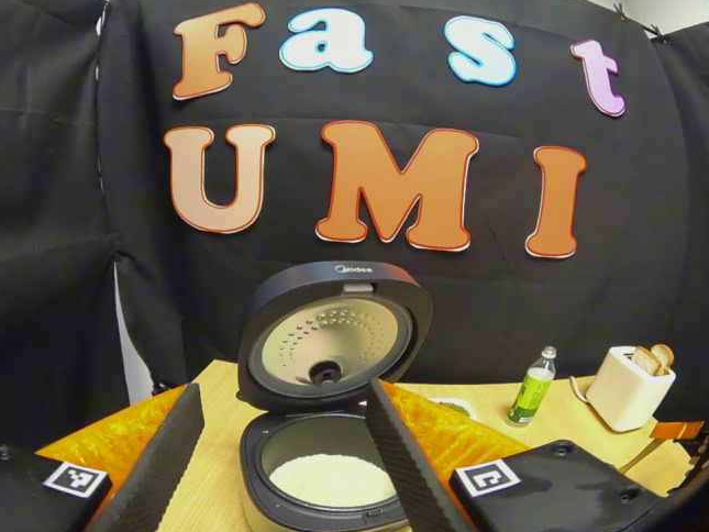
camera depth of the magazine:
not visible
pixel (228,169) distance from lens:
824mm
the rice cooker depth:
404mm
